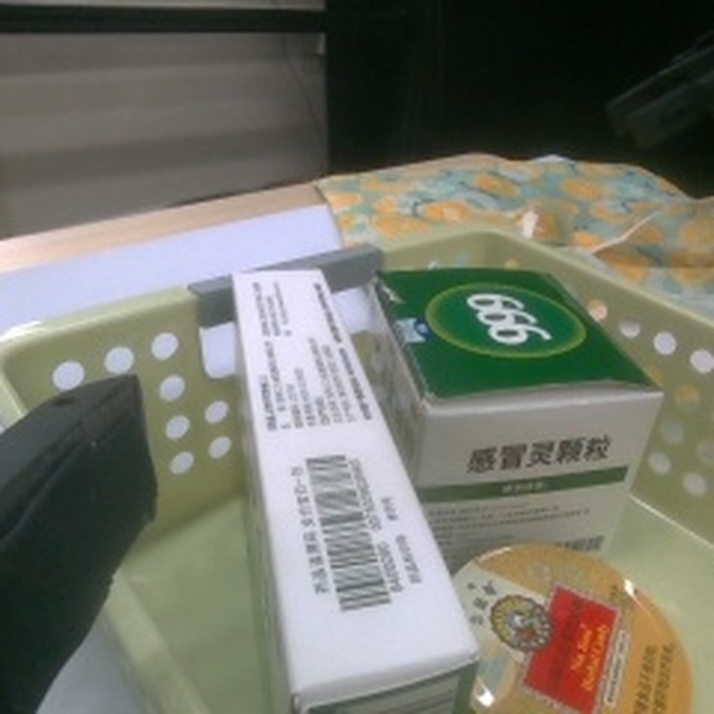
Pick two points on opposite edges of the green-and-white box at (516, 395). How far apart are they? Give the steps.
Actual span ~ 9.8 cm
Endpoints: (510, 271), (524, 538)
Span in the image = sqrt((524 - 510)**2 + (538 - 271)**2) = 267 px
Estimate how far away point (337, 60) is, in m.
1.623
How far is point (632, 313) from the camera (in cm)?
24.8
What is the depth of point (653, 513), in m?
0.261
